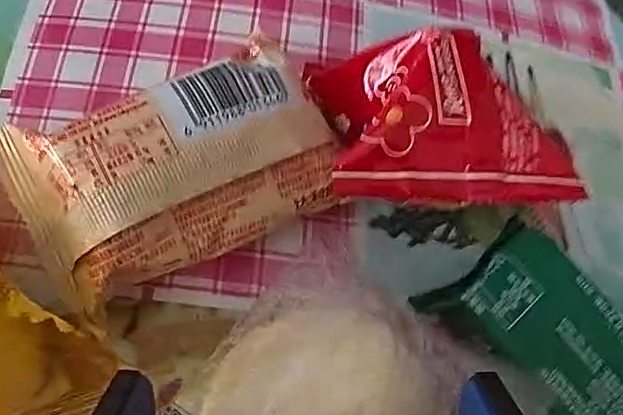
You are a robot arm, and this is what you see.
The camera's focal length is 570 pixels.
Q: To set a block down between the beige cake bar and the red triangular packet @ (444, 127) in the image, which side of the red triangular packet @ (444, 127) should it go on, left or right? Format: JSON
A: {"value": "left"}
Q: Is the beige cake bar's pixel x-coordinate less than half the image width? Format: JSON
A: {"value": "yes"}
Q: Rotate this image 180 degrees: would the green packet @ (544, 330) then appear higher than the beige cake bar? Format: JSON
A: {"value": "yes"}
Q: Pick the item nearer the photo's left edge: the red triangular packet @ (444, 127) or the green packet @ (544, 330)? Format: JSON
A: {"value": "the red triangular packet"}
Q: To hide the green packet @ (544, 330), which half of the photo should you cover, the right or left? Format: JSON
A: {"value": "right"}
